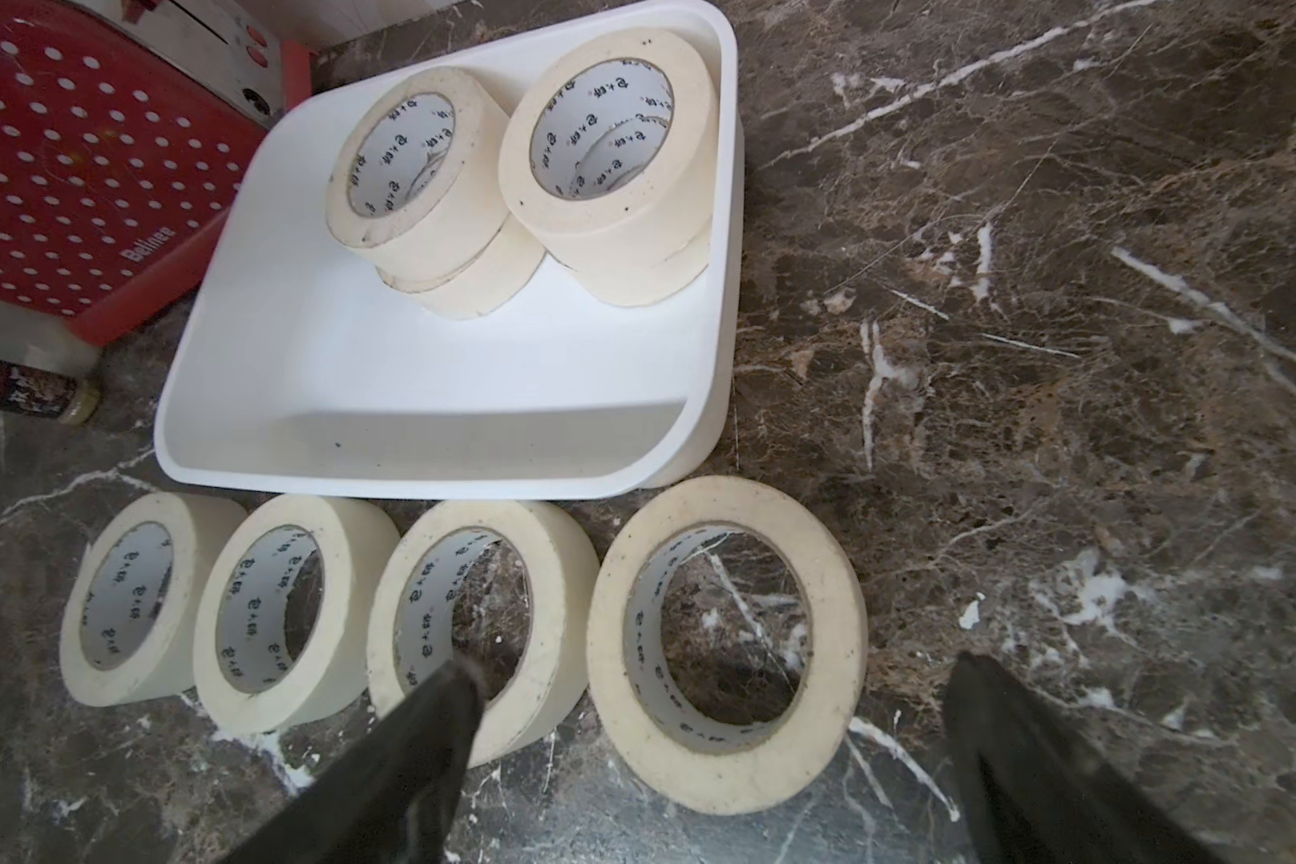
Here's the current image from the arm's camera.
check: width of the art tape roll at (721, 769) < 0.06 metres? no
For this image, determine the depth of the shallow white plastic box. approx. 0.38 metres
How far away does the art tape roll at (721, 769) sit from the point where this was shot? approx. 0.20 metres
